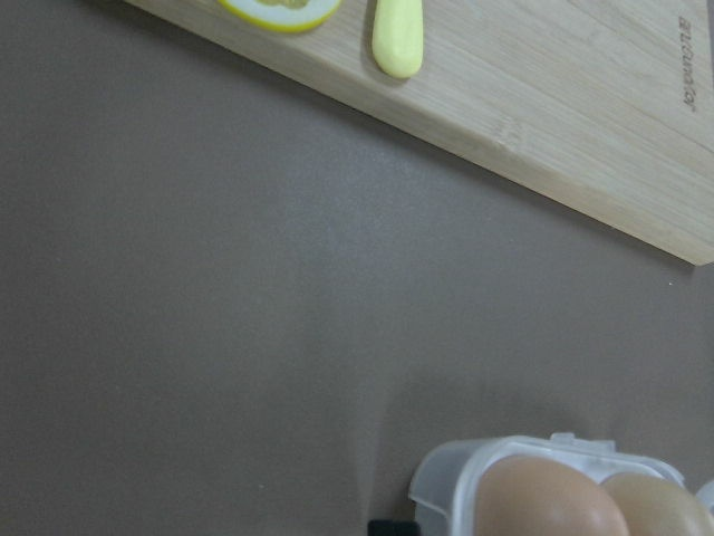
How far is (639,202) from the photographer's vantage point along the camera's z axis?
254 millimetres

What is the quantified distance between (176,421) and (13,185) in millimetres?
88

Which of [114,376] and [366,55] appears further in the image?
[366,55]

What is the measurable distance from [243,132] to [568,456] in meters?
0.160

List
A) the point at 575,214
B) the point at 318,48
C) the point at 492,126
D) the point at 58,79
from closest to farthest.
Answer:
the point at 58,79
the point at 318,48
the point at 492,126
the point at 575,214

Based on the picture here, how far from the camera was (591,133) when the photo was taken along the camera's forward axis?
0.253 m

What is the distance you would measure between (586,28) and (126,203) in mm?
246

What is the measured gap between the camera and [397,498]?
18.3 centimetres

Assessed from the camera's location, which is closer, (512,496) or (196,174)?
(512,496)

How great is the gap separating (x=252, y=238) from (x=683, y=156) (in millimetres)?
238

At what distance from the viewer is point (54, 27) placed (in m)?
0.177

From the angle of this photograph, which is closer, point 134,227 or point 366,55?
point 134,227

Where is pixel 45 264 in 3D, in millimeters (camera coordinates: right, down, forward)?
(-95, -2, 158)

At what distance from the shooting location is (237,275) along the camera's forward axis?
0.181 metres

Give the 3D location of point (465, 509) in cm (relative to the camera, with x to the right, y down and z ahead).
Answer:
(3.3, 7.2, 15.6)

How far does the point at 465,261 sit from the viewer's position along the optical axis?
222 mm

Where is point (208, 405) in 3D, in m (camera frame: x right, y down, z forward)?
(-0.048, 0.043, 0.166)

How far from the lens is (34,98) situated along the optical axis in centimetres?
16.9

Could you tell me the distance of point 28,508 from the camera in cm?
14.0

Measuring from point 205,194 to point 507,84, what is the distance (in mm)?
145

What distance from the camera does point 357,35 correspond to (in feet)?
0.678

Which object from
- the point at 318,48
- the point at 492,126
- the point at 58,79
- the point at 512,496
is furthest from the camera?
the point at 492,126

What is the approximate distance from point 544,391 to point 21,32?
0.238 metres
